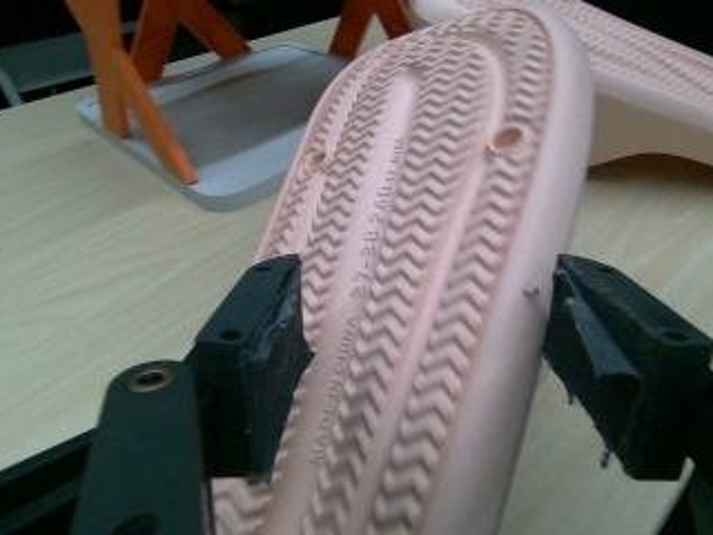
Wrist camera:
Input: pixel <618, 179> further than 13 cm from cam
Yes or no?
Output: Yes
Input: pixel <228, 388> further than 10 cm from cam
Yes or no?
Output: No
Input: pixel <558, 215> further than 6 cm from cam
Yes or no?
Output: Yes
Input: pixel <306, 67> further than 83 cm from cam
Yes or no?
Output: No
Input: pixel <444, 400> further than 20 cm from cam
Yes or no?
Output: No
Input: pixel <81, 331> further than 32 cm from cam
Yes or no?
Output: No
Input: Estimate how far from the lens pixel <484, 377> is. Use cm. Round it.
Output: 9 cm
Input: Between pixel <306, 67> and pixel <484, 377>, how far is it (cm)? Round it.
Output: 45 cm
